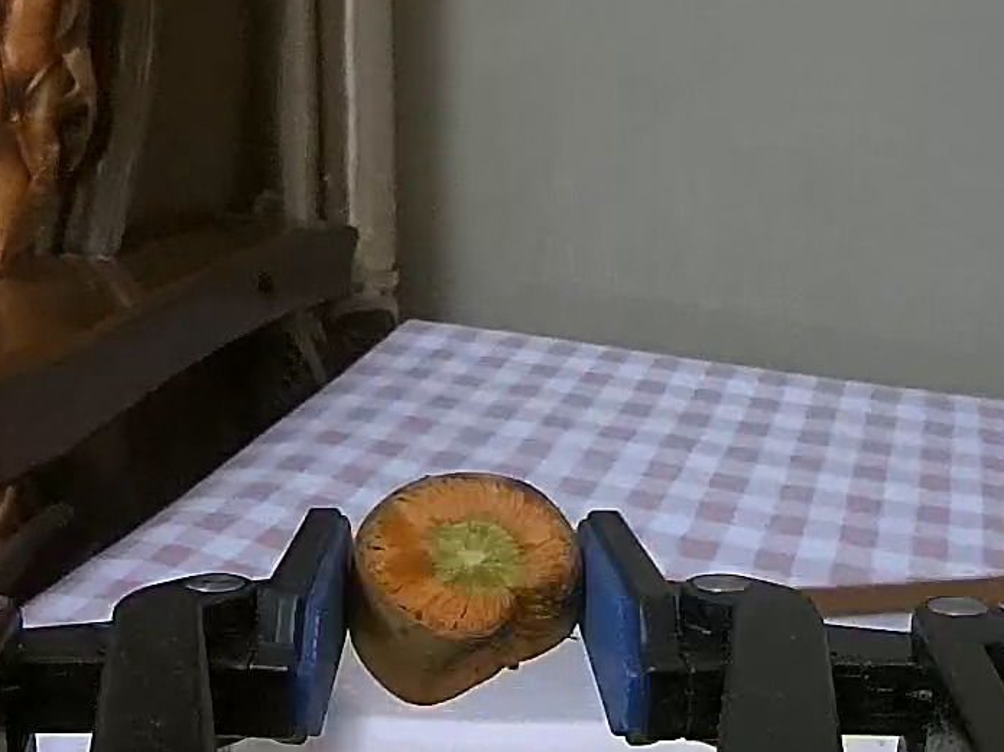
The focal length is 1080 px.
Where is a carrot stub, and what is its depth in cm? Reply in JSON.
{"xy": [467, 601], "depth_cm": 13.1}
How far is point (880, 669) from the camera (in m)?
0.090
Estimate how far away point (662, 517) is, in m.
0.418
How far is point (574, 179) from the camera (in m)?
0.637
